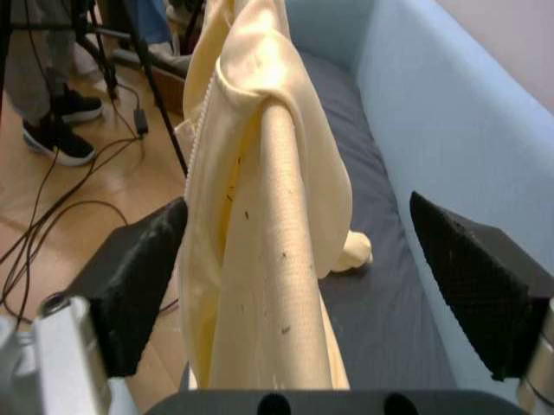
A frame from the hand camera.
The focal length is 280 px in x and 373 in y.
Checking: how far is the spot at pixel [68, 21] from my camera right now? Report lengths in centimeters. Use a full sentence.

The distance between the lens and the spot at pixel [68, 21] is 100.8 centimeters.

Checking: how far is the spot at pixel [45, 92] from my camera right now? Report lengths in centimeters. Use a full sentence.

The distance between the lens and the spot at pixel [45, 92] is 108.2 centimeters.

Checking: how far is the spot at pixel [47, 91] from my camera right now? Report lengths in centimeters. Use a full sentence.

The distance between the lens and the spot at pixel [47, 91] is 108.7 centimeters.

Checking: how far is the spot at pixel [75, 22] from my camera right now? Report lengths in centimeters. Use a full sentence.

The distance between the lens and the spot at pixel [75, 22] is 101.2 centimeters.

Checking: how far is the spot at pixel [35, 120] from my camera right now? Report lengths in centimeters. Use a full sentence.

The distance between the lens and the spot at pixel [35, 120] is 110.6 centimeters.

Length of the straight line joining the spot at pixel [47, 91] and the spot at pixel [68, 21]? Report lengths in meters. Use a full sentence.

The direct distance between the spot at pixel [47, 91] and the spot at pixel [68, 21] works out to 0.231 meters.

